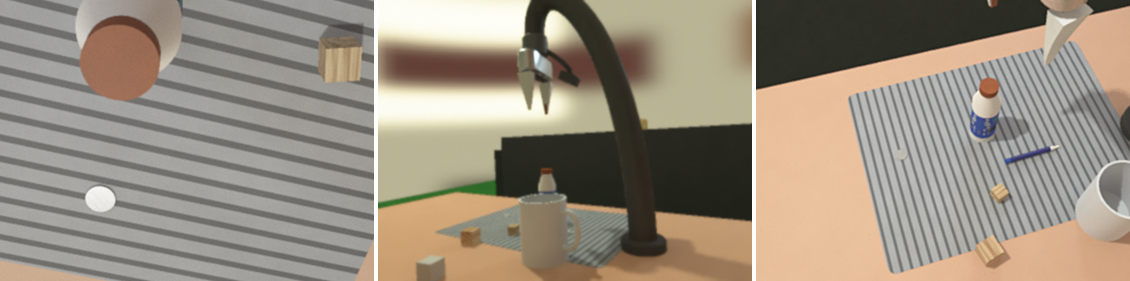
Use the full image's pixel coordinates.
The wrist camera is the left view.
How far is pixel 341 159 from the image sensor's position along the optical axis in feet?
1.358

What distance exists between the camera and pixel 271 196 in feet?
1.400

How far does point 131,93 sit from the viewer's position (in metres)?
0.237

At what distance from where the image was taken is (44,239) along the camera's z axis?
44.1 centimetres

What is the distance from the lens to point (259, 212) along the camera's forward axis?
0.432 meters

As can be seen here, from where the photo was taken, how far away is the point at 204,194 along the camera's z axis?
1.397 feet

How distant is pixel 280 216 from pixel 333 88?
10.0cm

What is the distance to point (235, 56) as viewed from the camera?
381mm

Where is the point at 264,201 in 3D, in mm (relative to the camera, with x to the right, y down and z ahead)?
(54, 42, 429)

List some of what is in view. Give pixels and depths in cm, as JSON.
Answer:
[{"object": "cube", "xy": [340, 59], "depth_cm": 36.0}, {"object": "coin", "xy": [100, 198], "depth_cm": 42.4}, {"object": "bottle", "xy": [131, 20], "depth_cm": 23.3}]

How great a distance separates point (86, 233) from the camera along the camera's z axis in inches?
17.30

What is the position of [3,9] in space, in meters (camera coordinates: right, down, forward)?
(-0.109, -0.078, 0.367)
